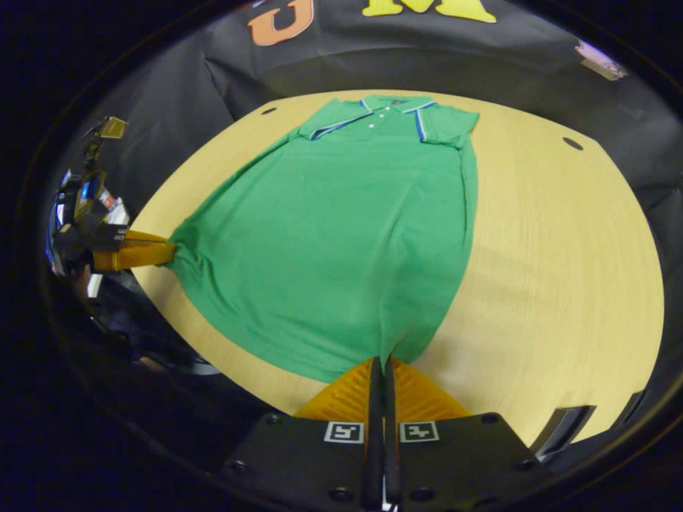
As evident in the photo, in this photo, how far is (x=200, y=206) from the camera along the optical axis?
32.7 cm

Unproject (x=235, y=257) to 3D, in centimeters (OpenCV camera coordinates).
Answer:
(-12.8, 0.2, 25.2)

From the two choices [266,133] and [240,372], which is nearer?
[240,372]

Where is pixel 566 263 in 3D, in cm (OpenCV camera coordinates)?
(23.5, 0.7, 15.4)

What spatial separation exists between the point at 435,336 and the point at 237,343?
0.19 metres

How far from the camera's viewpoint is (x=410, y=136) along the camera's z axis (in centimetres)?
31.5

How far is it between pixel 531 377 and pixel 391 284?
16.2 cm

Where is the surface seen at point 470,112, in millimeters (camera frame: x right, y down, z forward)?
(264, -370, 349)

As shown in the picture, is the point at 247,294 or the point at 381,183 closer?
the point at 247,294

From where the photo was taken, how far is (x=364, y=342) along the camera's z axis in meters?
0.17

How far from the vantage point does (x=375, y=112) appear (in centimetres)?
38.8

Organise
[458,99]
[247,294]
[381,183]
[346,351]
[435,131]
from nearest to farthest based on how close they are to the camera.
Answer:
[346,351], [247,294], [381,183], [435,131], [458,99]

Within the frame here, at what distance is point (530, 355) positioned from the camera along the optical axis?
0.13 meters

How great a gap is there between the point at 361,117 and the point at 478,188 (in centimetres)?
30.1

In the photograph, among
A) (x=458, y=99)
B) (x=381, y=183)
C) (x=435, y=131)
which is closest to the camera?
(x=381, y=183)

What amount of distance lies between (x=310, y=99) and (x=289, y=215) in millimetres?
569

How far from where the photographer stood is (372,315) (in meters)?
0.18

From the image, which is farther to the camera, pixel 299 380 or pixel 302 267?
pixel 302 267

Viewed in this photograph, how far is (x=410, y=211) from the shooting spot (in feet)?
0.76

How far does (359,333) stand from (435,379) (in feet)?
0.25

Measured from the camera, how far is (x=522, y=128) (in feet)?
0.97

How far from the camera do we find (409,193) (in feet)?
0.81

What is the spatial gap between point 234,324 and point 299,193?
193 millimetres
